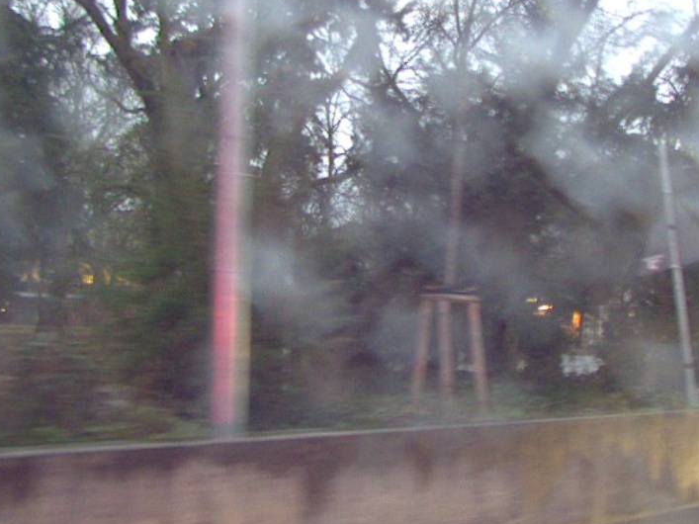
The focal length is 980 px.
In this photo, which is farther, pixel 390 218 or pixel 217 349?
pixel 390 218

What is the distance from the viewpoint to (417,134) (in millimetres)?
14295

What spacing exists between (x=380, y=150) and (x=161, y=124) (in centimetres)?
636

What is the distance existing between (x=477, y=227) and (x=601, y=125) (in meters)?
2.06

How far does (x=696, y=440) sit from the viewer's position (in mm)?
8039

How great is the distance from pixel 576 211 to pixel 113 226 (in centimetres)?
590

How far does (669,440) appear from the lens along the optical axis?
771 cm

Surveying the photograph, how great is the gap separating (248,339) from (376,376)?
8.01m

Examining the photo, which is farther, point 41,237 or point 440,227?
point 41,237

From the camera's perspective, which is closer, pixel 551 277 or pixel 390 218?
pixel 551 277

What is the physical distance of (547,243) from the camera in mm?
14161

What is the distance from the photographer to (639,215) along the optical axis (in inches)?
450

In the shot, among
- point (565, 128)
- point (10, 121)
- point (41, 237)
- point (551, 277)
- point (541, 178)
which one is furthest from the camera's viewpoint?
point (41, 237)

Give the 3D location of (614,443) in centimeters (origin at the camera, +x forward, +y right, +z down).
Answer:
(723, 195, 129)

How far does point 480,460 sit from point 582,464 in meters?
1.08

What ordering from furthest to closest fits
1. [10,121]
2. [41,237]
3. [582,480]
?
[41,237] > [10,121] > [582,480]

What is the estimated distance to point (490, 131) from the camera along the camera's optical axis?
13.6m

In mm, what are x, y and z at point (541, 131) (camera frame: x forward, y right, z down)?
(13024, 2482, -1605)

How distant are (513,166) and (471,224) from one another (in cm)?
95

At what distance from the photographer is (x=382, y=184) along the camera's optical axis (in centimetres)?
1592

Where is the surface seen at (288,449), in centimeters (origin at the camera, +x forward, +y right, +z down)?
(903, -57, 168)

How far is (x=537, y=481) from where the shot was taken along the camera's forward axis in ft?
21.5

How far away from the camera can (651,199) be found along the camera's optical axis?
11497 millimetres
